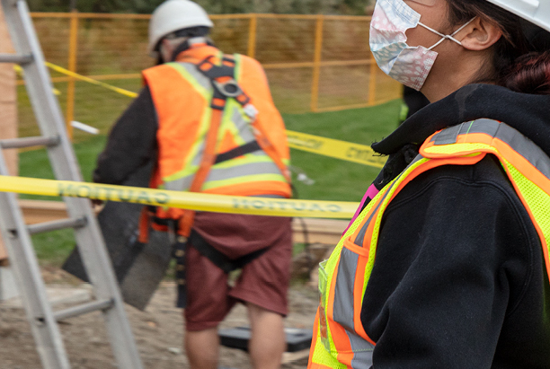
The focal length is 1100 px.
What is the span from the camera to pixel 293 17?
21741 millimetres

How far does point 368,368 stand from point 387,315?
4.5 inches

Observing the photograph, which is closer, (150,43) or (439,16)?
(439,16)

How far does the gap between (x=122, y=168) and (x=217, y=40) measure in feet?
59.1

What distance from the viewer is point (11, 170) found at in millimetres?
6173

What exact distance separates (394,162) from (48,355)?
3236 millimetres

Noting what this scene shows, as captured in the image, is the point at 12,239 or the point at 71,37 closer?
the point at 12,239

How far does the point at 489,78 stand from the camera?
69.1 inches

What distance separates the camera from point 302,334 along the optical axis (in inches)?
271

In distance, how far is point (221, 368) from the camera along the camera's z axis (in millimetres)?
6079

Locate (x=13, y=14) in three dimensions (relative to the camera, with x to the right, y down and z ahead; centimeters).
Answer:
(-125, -81, 522)

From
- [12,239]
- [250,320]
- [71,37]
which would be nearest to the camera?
[12,239]

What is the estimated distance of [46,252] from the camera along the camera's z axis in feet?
31.0

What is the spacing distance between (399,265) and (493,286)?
14 cm

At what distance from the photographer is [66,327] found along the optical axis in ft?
23.5

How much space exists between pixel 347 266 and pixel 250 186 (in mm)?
3726

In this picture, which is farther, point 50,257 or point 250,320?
point 50,257

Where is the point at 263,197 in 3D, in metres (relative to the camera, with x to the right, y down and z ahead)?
(-0.05, 0.06, 5.13)

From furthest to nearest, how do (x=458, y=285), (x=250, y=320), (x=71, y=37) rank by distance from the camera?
(x=71, y=37)
(x=250, y=320)
(x=458, y=285)

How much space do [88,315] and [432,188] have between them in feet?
20.4

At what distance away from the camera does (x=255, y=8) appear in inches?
1340

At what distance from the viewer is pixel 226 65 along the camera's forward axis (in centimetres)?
547

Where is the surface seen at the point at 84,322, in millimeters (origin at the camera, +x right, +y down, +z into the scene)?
(-1263, 920, 7217)
